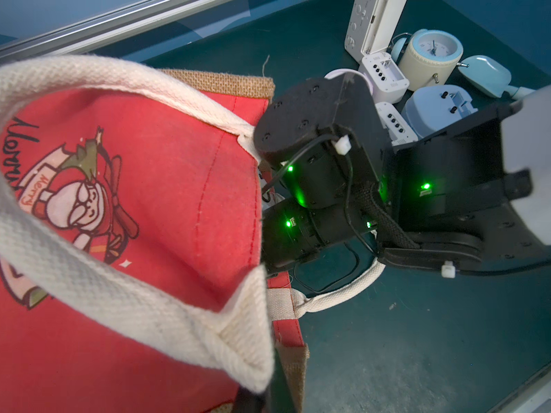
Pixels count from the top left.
[INFO] range the surface at (256, 27) to the surface at (520, 36) (inches): 19.6
[INFO] which farther the surface at (466, 358) or the surface at (527, 219): surface at (466, 358)
[INFO] est. distance the surface at (203, 61) to the surface at (466, 358) (inches): 23.1
[INFO] the surface at (74, 71)/the surface at (256, 27) farther from lens: surface at (256, 27)
[INFO] sensor-to-surface at (117, 64) distance (inches): 4.1
